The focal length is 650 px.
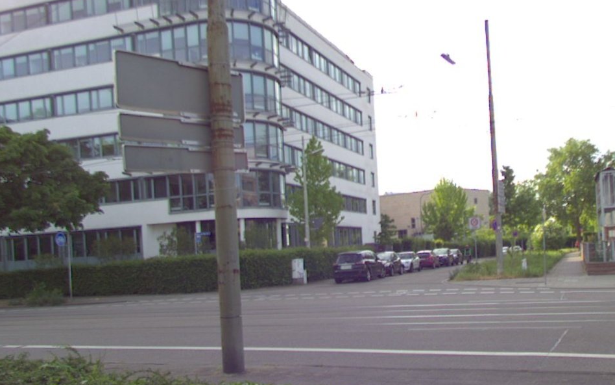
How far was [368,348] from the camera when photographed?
11484mm

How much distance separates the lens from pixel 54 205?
31.7 m

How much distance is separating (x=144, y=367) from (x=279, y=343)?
3091mm

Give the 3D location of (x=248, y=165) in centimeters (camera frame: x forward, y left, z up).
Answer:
(1015, 89, 38)

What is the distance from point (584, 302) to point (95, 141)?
3631 centimetres

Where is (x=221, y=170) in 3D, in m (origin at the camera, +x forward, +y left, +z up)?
(9.48, 1.21, 0.29)

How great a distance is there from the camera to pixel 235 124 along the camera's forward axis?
10064mm

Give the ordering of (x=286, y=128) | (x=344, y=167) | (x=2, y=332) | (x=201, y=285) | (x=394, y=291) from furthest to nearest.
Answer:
(x=344, y=167), (x=286, y=128), (x=201, y=285), (x=394, y=291), (x=2, y=332)

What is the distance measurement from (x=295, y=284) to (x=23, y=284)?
1526 cm

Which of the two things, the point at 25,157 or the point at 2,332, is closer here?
the point at 2,332

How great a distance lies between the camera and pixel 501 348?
10.6 metres

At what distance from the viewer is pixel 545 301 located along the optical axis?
18261 mm

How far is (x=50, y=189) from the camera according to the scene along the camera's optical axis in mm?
32692

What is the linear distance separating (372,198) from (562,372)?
64.9 m

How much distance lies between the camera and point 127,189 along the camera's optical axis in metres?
48.5

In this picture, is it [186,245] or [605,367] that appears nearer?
[605,367]

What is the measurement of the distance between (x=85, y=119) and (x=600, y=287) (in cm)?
3540

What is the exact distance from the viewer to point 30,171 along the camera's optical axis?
3180 centimetres

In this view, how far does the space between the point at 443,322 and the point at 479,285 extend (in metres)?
14.1

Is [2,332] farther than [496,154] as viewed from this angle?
No

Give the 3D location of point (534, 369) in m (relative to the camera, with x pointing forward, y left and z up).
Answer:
(8.75, -3.22, -2.42)

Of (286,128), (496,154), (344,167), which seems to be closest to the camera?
(496,154)

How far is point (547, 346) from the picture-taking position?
1048 cm
